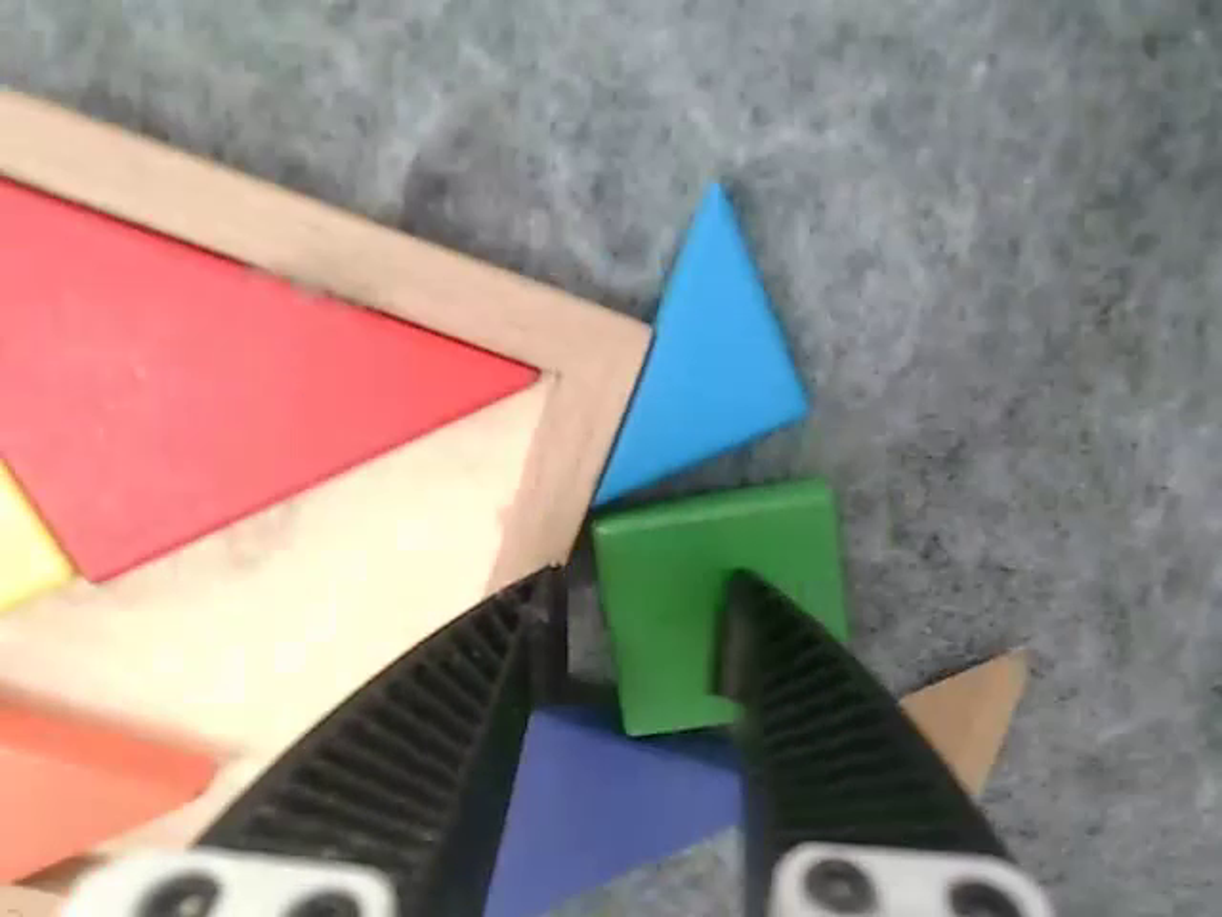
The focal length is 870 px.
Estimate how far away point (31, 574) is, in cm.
12.0
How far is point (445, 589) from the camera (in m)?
0.134
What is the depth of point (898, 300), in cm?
13.1
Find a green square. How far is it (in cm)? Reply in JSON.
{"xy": [671, 633], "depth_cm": 13.3}
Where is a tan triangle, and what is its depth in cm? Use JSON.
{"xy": [972, 702], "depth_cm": 14.7}
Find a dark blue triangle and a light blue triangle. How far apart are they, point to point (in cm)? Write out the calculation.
Dark blue triangle: at (613, 795), depth ≈ 14.0 cm
Light blue triangle: at (705, 373), depth ≈ 12.4 cm
Gap in the image plane ≈ 6.8 cm
Depth gap = 14.0 - 12.4 = 1.6 cm
Straight-line distance = √(gap in the image plane² + depth gap²) = √(6.8² + 1.6²) = 7.0 cm
